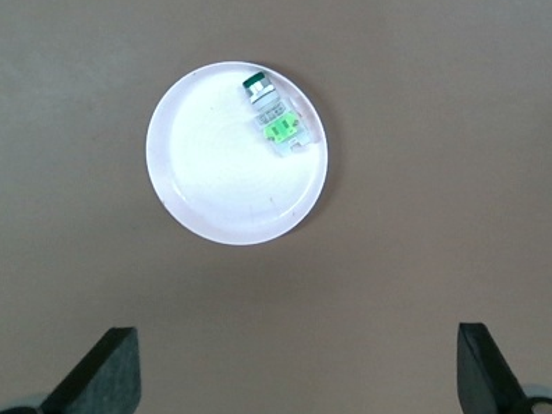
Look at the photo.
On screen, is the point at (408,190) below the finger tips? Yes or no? no
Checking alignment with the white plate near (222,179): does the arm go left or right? left
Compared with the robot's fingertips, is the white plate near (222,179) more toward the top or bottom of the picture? top
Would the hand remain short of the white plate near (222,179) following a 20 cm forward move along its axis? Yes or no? yes
